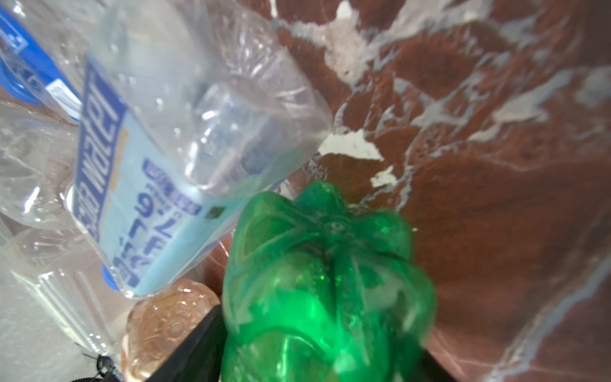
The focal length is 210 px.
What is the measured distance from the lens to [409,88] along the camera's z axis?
71 millimetres

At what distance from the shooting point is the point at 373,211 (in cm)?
9.0

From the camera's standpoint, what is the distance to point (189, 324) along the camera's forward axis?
0.13 meters

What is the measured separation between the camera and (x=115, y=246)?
0.252 ft

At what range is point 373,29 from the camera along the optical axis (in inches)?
2.77

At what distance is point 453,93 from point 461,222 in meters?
0.04

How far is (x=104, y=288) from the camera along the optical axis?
14.8 centimetres

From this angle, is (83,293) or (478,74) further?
(83,293)

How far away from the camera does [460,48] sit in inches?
2.47

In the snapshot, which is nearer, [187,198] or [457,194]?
[187,198]

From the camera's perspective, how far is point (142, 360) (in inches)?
4.46

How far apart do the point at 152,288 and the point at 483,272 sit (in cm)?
12.7

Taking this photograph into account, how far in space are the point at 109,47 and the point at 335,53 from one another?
0.07 m

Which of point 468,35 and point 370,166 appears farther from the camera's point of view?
point 370,166

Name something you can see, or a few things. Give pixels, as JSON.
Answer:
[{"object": "green bottle", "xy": [324, 280]}, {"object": "soda-water bottle", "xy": [158, 165]}]

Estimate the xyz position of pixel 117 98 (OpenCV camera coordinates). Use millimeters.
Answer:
(-40, -19, 47)

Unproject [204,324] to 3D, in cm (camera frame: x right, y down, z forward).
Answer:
(-3.4, 4.5, 7.9)
